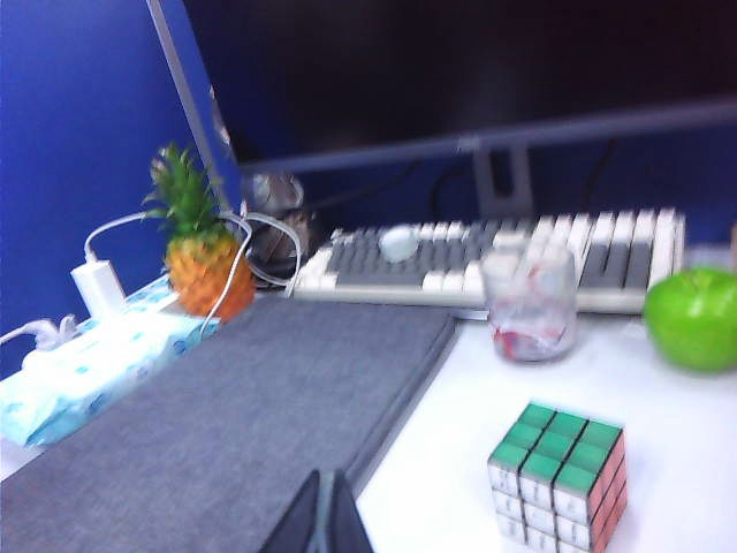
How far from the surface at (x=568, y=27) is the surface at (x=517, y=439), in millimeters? 336
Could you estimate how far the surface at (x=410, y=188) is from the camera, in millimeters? 735
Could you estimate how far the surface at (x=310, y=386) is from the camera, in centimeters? 46.9
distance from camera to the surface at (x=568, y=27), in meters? 0.436
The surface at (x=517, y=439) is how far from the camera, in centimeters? 30.8
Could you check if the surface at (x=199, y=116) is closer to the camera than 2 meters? Yes
